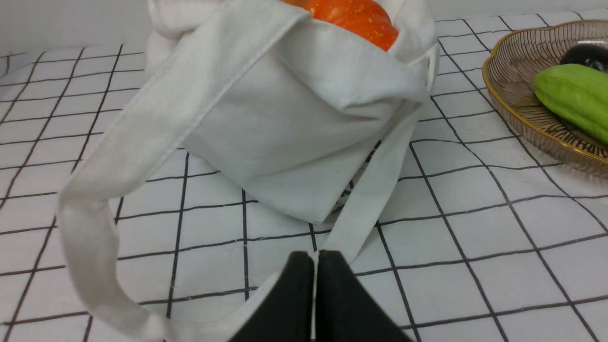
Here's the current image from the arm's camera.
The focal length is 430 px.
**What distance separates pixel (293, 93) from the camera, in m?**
Roughly 0.216 m from the viewpoint.

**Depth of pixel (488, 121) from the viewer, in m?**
About 0.388 m from the camera.

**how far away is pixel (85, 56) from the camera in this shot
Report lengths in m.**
It's 0.512 m away.

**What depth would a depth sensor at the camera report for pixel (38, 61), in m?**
Looks like 0.509 m.

